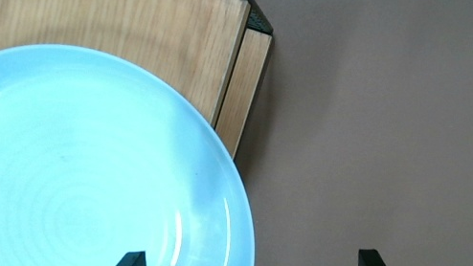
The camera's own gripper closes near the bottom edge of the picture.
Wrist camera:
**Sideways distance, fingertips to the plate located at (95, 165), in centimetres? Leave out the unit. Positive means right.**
-8.1

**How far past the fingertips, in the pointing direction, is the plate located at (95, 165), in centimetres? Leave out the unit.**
2.8

